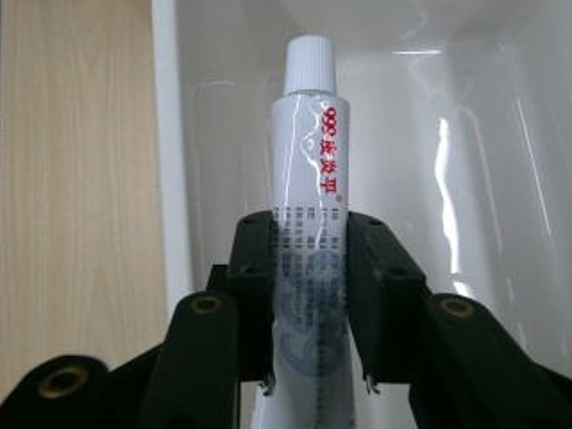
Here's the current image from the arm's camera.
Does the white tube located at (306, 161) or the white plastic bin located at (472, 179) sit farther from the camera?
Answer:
The white plastic bin.
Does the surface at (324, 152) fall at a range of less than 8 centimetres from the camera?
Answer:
No.
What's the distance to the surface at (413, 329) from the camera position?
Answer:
About 7.5 centimetres.
